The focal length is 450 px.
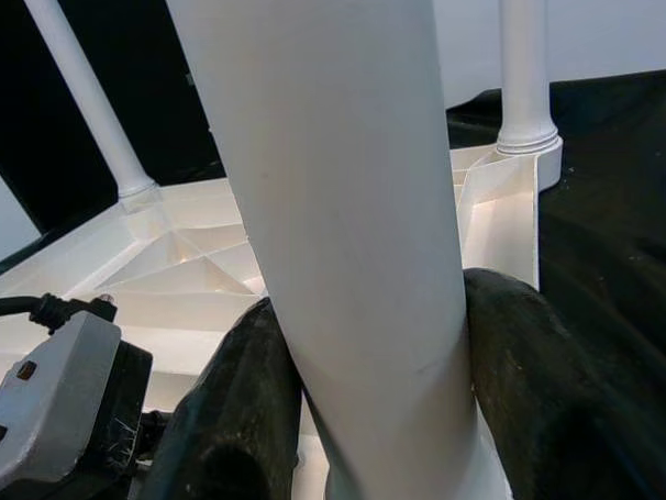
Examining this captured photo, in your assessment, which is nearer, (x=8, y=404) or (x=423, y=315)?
(x=423, y=315)

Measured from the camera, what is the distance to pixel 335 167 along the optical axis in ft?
0.199

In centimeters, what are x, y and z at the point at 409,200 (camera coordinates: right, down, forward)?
(1.1, -0.7, 6.5)

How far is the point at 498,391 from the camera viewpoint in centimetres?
6.9

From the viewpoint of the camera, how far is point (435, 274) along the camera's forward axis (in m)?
0.070

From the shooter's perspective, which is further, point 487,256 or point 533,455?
point 487,256

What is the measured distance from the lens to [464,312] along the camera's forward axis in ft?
0.255

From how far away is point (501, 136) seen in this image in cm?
41.5

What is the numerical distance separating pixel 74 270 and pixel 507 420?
0.423m

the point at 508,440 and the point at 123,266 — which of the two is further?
the point at 123,266

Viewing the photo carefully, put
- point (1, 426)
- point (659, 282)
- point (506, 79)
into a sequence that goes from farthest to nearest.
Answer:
point (506, 79) → point (659, 282) → point (1, 426)

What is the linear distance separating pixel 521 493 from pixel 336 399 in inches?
1.22

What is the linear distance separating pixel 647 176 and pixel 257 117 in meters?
0.447

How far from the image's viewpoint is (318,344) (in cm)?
7.2

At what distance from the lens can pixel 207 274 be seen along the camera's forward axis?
35.8 cm

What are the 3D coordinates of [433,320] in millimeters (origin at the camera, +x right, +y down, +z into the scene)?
(16, 11, 71)

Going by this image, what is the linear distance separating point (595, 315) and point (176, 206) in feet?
1.452

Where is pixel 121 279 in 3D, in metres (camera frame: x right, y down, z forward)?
(-0.179, 0.025, 0.378)

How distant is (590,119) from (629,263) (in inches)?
12.50

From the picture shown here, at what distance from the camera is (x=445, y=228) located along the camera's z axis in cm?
7.1

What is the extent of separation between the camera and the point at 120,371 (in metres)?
0.142

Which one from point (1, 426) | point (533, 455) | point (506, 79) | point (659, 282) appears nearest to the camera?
point (533, 455)

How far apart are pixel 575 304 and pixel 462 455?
221 millimetres
